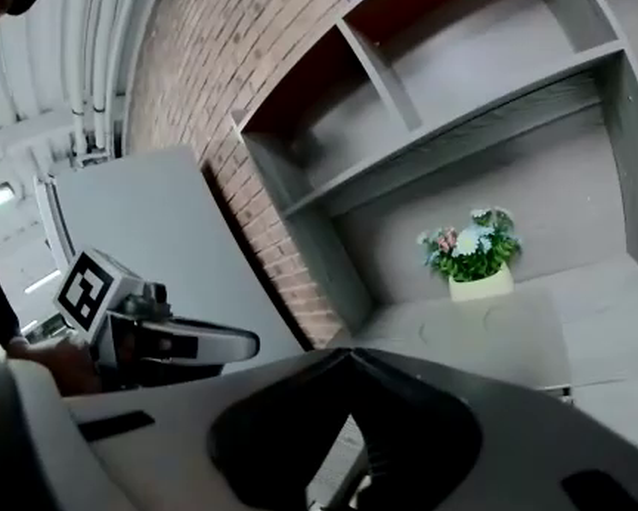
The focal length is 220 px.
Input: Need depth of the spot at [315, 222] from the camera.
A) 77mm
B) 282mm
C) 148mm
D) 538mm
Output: D
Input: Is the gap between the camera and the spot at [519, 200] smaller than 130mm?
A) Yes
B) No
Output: B
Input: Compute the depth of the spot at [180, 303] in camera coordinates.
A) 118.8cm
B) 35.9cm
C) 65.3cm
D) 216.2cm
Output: C
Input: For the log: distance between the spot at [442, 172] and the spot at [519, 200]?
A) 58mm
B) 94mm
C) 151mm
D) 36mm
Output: C
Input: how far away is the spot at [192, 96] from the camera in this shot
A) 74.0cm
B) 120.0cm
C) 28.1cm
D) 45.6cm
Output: A
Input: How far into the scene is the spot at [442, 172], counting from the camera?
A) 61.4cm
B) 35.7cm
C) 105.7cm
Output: B
